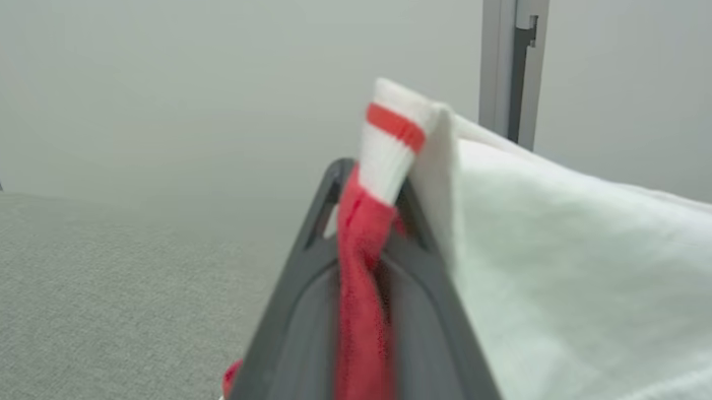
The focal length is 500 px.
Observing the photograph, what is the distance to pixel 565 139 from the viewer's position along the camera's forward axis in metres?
0.548

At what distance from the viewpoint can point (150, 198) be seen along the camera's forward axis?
852 mm

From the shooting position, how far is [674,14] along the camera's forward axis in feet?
1.466

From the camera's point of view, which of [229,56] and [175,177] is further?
[175,177]

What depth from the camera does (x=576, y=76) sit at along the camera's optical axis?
0.510m

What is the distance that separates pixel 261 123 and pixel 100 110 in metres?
0.305

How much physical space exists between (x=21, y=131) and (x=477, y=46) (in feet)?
2.733

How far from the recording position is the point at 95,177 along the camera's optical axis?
0.879m

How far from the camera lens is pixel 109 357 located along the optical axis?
309mm

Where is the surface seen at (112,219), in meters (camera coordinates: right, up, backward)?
(-0.234, -0.018, -0.481)

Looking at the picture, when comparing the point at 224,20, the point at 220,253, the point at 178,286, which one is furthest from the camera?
the point at 224,20

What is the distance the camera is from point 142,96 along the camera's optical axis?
0.748 metres

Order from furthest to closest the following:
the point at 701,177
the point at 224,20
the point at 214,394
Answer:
1. the point at 224,20
2. the point at 701,177
3. the point at 214,394

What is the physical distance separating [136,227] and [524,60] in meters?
0.436

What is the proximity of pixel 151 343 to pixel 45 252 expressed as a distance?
0.177 metres

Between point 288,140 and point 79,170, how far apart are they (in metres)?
0.448

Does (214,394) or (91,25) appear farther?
(91,25)

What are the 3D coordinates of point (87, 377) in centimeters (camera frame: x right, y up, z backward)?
(-15.4, -10.1, -29.6)

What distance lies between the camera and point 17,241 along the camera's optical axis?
442 mm

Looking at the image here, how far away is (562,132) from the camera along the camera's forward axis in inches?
21.51

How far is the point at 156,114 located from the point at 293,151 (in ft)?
0.769

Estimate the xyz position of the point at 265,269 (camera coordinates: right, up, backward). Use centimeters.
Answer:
(-7.0, -5.2, -38.9)

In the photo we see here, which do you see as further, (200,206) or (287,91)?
(200,206)
